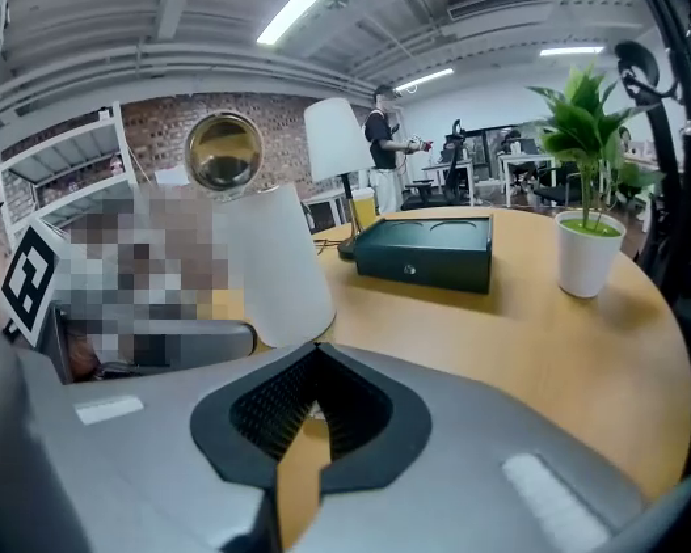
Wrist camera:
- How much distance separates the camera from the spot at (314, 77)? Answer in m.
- 2.00 m.
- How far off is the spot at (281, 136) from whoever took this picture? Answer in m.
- 2.20 m.
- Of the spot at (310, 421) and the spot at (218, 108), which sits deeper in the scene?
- The spot at (218, 108).
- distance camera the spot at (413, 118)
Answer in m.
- 3.86 m.
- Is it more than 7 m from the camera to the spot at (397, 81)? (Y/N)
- N.
